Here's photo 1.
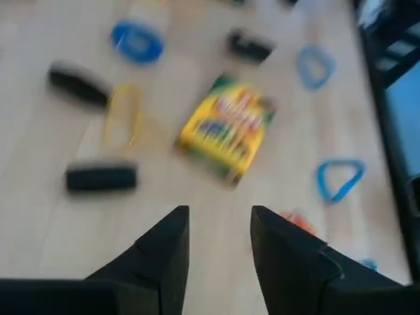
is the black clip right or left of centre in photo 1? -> left
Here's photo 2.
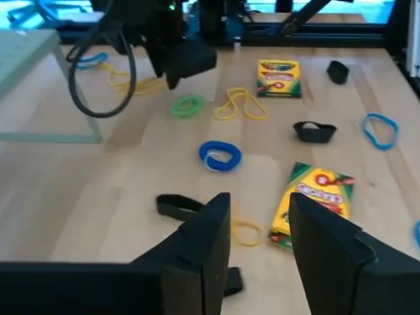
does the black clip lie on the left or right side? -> right
